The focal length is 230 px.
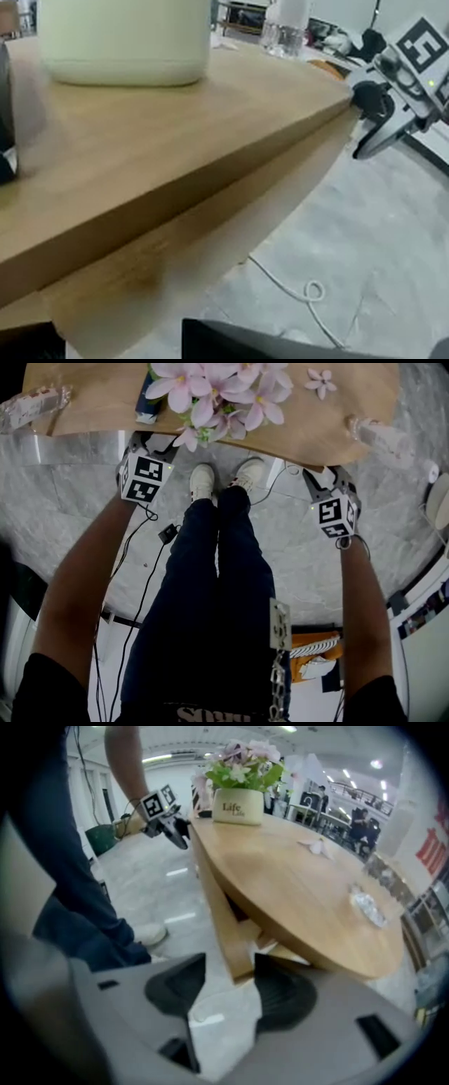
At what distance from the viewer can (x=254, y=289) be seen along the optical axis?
1.954ft

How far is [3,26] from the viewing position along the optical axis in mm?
1414

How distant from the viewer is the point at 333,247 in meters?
0.82

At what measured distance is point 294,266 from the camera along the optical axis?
2.272 feet

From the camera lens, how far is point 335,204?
101.3 centimetres

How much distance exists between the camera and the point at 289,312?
0.58m

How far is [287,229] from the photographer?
2.615 feet

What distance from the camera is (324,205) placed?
38.45 inches
